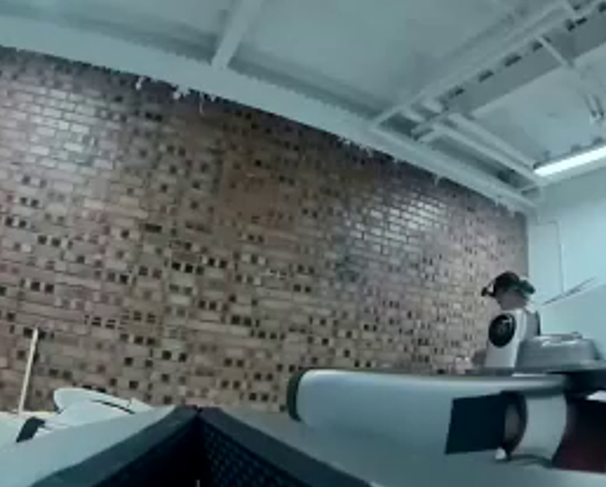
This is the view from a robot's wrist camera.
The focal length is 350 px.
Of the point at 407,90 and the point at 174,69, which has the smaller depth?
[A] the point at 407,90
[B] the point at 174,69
[B]
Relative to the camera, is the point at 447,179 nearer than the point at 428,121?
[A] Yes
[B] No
[B]
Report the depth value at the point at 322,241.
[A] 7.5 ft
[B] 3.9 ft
[A]
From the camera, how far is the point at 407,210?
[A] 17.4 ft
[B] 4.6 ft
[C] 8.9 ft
[C]
